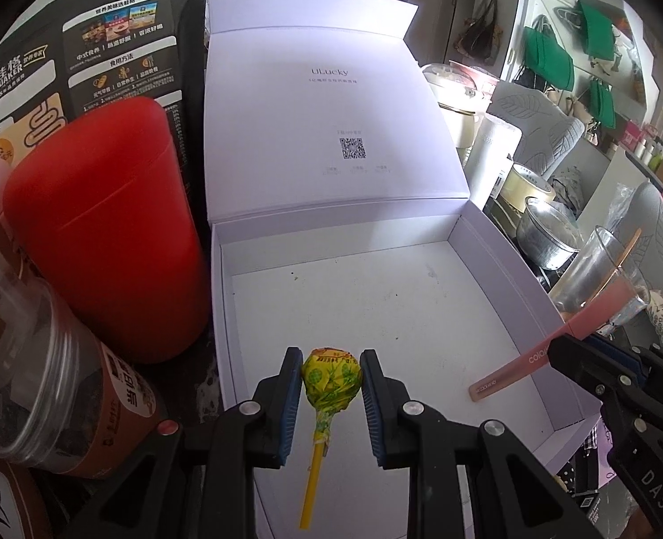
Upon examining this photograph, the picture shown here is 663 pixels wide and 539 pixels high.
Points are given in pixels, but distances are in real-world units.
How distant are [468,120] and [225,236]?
27.9 centimetres

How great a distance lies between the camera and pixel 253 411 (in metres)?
0.075

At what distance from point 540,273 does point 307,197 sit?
0.941 ft

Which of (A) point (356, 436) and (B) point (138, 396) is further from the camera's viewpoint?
(A) point (356, 436)

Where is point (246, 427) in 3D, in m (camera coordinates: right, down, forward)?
(-0.025, 0.046, 0.068)

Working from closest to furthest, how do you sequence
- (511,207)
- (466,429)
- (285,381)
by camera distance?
(466,429) → (285,381) → (511,207)

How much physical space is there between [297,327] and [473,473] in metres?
0.148

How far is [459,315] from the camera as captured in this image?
20.7 cm

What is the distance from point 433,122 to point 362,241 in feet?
0.460

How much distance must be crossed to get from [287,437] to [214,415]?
0.101 meters

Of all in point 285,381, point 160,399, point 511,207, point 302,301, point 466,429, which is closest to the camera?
point 466,429

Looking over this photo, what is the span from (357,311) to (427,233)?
0.108 meters

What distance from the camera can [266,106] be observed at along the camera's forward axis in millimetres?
185

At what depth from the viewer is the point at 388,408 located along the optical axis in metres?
0.078

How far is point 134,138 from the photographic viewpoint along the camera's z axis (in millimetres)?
81

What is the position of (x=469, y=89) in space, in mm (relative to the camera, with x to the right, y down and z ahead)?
(151, -201, 223)

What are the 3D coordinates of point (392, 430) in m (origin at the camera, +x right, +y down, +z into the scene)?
(0.018, 0.048, 0.070)

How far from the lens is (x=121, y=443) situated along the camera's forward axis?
0.249 ft

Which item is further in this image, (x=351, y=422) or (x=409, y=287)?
(x=409, y=287)

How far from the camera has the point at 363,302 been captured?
0.675 feet

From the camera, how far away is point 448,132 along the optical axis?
8.98 inches

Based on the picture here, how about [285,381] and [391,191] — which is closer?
[285,381]

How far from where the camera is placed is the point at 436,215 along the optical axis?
0.759 ft
